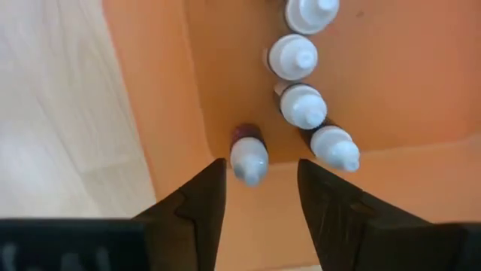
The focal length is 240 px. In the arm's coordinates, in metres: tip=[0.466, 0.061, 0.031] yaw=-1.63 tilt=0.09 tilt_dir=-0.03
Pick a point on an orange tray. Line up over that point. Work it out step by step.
Orange tray: at (391, 68)
Where the gripper would land: (263, 177)
Offset right in the image ~ 0.076 m
Offset up in the image ~ 0.048 m
Image right, in the arm's axes = (cos(yaw), sin(yaw)) = (cos(-1.63), sin(-1.63)) = (-0.059, -0.998)
Image up, in the arm's axes = (-sin(yaw), cos(yaw)) = (0.998, -0.059)
Move = offset right * image right + offset up * image up = 0.076 * (-0.059, -0.998) + 0.048 * (0.998, -0.059) = (0.043, -0.079) m
Goal = tip + move = (0.466, 0.061) + (0.043, -0.079) = (0.509, -0.018) m
Length of the move = sqrt(0.043**2 + (-0.079)**2) = 0.090 m
Lined up to begin with (within 0.02 m)? 0.090 >= 0.02, so no
